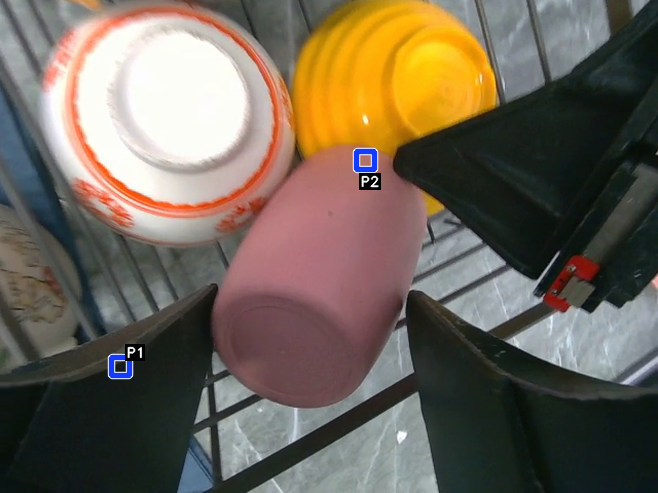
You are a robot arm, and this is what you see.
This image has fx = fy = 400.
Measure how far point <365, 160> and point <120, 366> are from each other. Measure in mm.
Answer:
Approx. 130 mm
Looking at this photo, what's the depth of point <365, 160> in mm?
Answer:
Approx. 178 mm
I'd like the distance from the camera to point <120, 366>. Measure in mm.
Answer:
Approx. 80 mm
